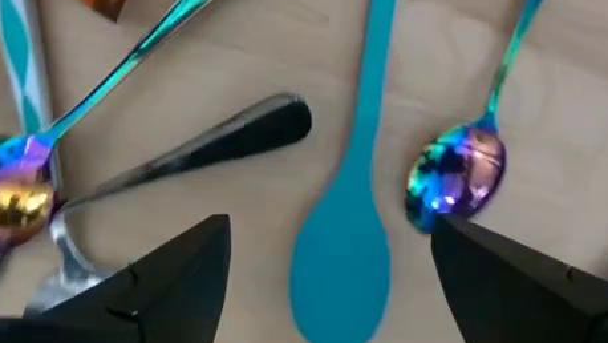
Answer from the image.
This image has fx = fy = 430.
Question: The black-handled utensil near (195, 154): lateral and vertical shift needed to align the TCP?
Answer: left by 0.044 m and up by 0.003 m

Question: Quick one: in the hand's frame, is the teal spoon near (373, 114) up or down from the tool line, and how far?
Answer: up by 0.016 m

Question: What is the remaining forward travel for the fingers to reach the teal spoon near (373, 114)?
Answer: around 0.054 m

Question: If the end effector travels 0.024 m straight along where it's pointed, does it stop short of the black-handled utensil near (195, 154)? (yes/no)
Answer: yes

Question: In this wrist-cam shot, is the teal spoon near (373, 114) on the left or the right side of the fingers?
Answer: right

